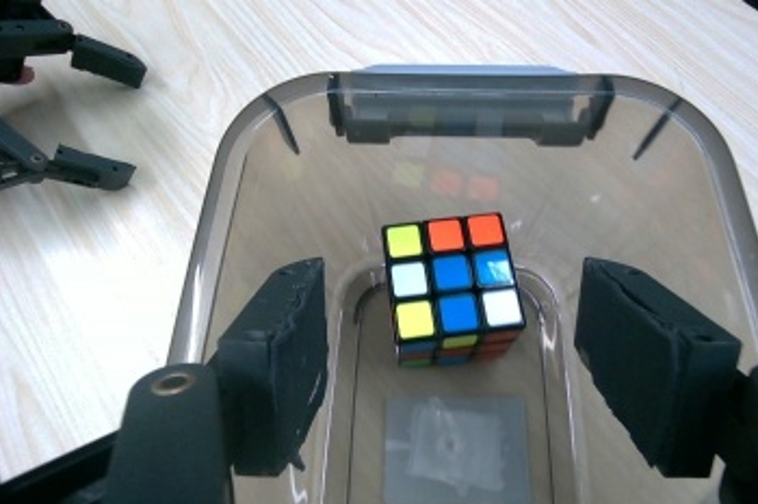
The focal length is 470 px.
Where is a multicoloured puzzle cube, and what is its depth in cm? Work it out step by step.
Position in the image: (453, 299)
Opposite edges: (391, 298), (516, 283)
Apparent size = √((516 - 391)² + (298 - 283)²) = 126 px
True size ≈ 5.4 cm
Depth = focal length × true size / apparent size = 470 × 5.4 / 126 = 20.1 cm
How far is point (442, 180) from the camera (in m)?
0.209
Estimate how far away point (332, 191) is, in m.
0.204
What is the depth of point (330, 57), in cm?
33.6
